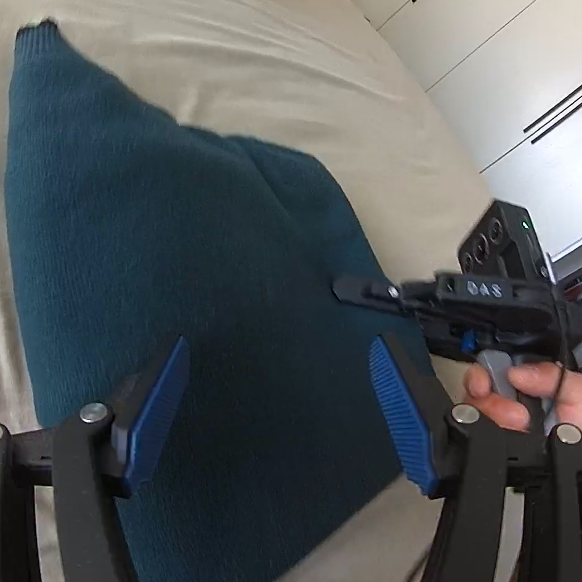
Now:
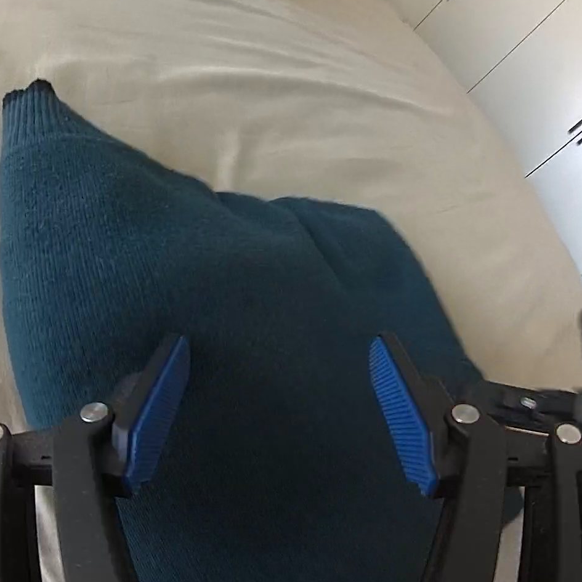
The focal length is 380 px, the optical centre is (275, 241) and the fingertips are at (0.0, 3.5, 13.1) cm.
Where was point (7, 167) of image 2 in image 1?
[18, 82]
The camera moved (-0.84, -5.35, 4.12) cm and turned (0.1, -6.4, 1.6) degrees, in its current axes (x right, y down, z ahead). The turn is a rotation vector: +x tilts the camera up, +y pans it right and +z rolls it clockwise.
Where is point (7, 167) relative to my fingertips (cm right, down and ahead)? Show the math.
Match in image 1: (18, 82)
Lens distortion: too large to triangulate
Depth ≈ 13.6 cm
Right of the camera ≈ -11.9 cm
Down from the camera ≈ -3.3 cm
From the fingertips = (right, down, depth) - fingertips = (-11.9, -3.3, 13.6) - (0.0, 3.5, 13.1) = (-11.9, -6.8, 0.5) cm
Would closing now pinch that exact spot? no
